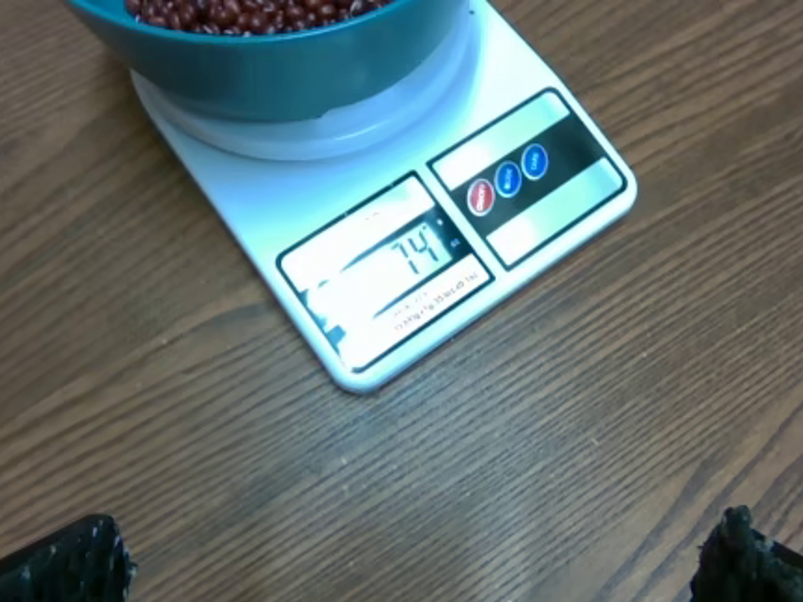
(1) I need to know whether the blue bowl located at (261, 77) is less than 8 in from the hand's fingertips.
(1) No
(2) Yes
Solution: 2
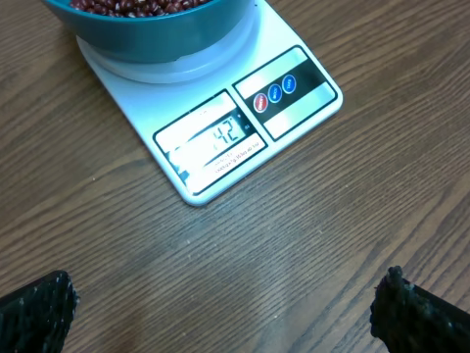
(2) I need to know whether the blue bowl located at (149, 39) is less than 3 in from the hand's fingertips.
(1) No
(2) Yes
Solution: 1
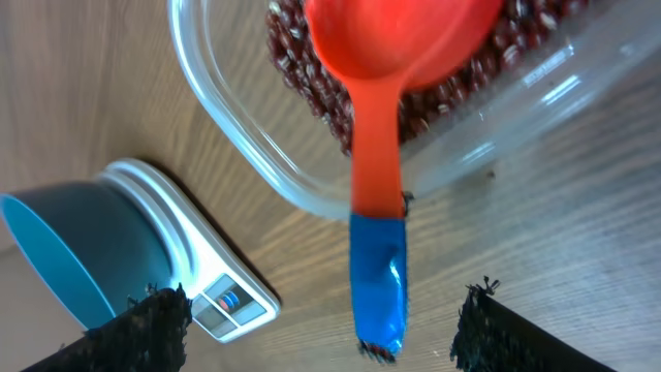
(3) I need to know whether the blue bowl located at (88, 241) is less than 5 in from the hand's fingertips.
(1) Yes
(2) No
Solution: 2
